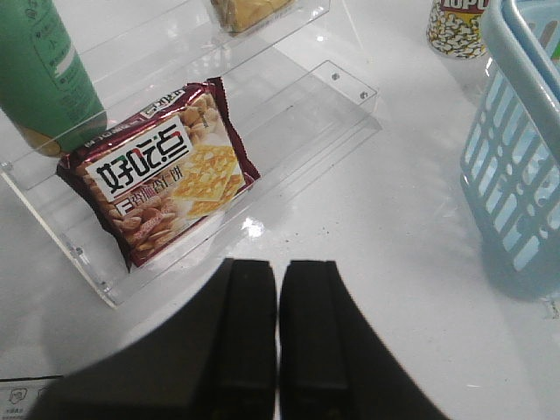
Where is the green bottle located with respect to the camera? Answer as x, y, z in millimetres, with axes x right, y down, z forward. -161, -67, 300
